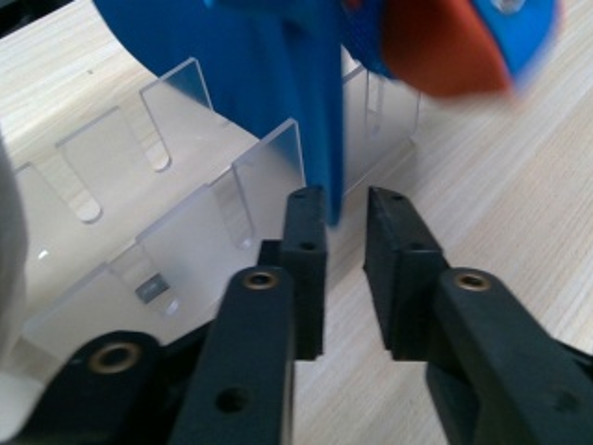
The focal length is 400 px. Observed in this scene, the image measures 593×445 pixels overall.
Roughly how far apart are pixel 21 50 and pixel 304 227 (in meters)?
0.370

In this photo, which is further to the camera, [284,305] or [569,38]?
[569,38]

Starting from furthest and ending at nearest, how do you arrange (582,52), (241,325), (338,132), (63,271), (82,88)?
(82,88) > (582,52) > (63,271) > (338,132) > (241,325)

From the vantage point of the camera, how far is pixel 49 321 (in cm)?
11.9

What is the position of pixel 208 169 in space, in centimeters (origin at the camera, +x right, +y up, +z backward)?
(-4.9, 3.0, -22.9)

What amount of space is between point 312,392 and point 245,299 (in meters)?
0.101

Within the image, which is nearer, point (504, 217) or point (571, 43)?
point (504, 217)

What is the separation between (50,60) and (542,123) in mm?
356

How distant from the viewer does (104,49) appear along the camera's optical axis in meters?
0.325

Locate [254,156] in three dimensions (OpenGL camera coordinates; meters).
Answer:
(-0.014, 0.023, -0.140)

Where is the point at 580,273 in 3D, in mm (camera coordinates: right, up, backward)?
(120, -22, -162)

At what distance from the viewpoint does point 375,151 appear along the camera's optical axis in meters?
0.201

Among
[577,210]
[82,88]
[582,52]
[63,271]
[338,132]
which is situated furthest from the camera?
[82,88]

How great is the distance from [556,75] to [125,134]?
0.239 m

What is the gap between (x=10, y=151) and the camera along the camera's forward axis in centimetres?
27.2

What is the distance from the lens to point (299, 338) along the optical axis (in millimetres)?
85

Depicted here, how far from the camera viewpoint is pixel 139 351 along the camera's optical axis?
64mm

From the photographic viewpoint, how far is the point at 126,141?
0.181m

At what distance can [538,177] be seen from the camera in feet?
0.630

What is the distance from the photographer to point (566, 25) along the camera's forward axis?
0.831 feet

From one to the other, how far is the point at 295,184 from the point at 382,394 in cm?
8.9

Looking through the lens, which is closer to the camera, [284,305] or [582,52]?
[284,305]

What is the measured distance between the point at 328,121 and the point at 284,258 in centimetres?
6.6
